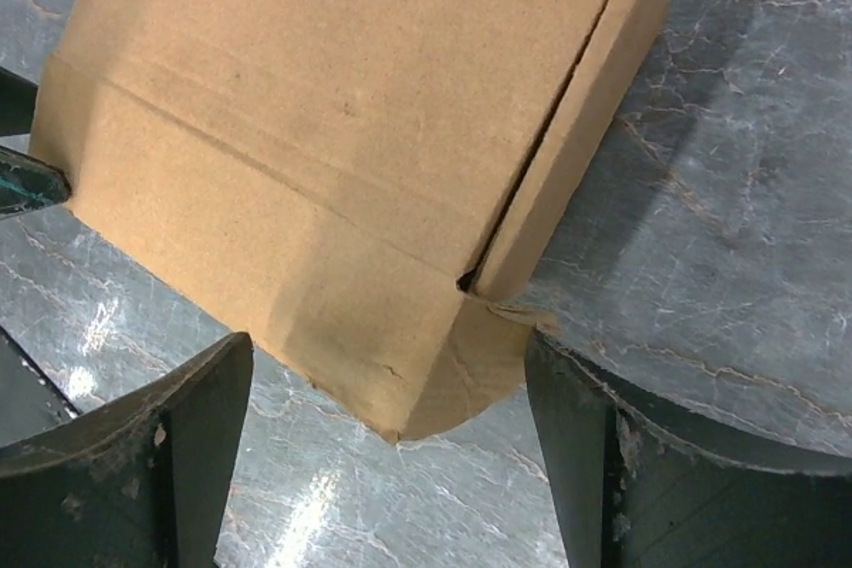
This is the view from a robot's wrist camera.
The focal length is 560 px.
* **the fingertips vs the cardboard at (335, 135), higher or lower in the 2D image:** Lower
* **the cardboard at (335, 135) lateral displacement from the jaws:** Left: 1.3 centimeters
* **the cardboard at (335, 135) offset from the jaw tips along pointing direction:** 4.3 centimeters
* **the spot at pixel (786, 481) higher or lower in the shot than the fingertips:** Lower
